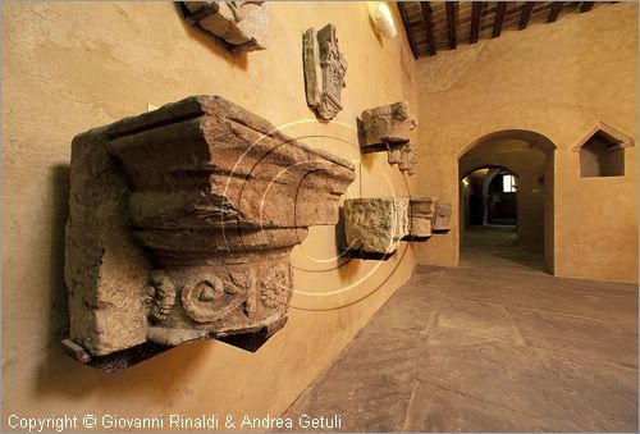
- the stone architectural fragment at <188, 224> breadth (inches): 25
